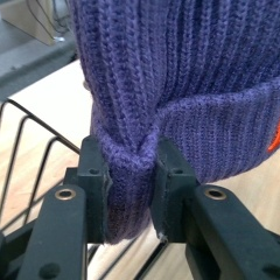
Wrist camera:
From the viewpoint of this photo, the folded cuff at column 131, row 169 is 8.1cm away.
From the viewpoint of this photo, point column 211, row 155 is 12.6cm away.
From the lens, point column 83, row 113 is about 43.4cm away.
In camera coordinates, point column 112, row 20 has a depth of 7.0cm.
Seen from the camera, point column 119, row 128 lies at a depth of 8.4cm.
In this image, point column 68, row 63 is behind point column 67, row 103 by roughly 105.0cm.
Seen from the camera, point column 264, row 154 lies at a depth of 16.0cm.
The distance separating point column 211, row 155 and the folded cuff at column 131, row 169 is roughly 5.7cm.
